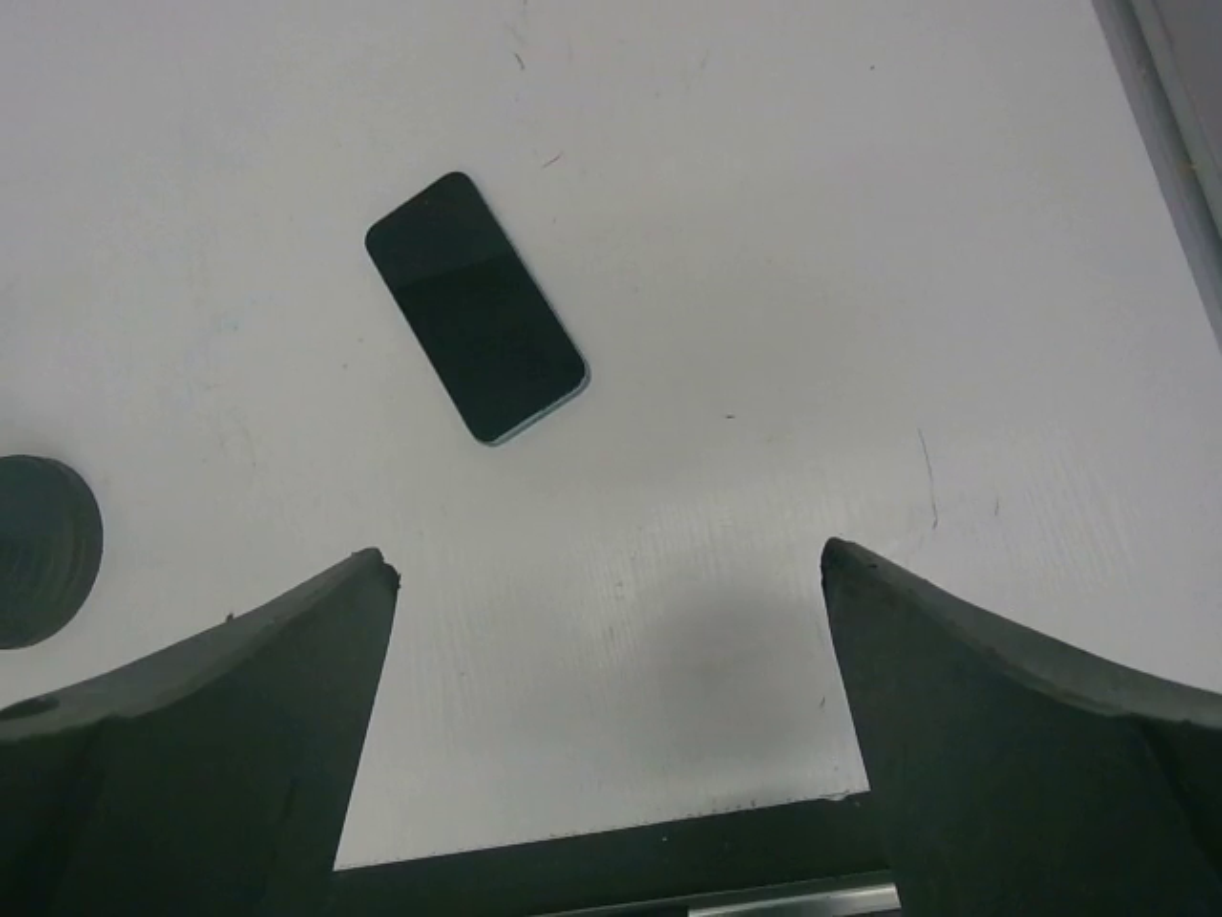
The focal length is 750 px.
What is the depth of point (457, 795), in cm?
35.8
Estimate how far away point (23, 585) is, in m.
0.409
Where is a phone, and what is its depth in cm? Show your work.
Location: (506, 362)
Opposite edges: (420, 342), (527, 275)
Size in the image = sqrt((527 - 420)**2 + (342 - 275)**2) = 126 px
Physical size ~ 6.6 cm
Depth = focal length * physical size / size in the image = 750 * 6.6 / 126 = 39.3 cm
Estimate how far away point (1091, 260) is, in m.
0.336
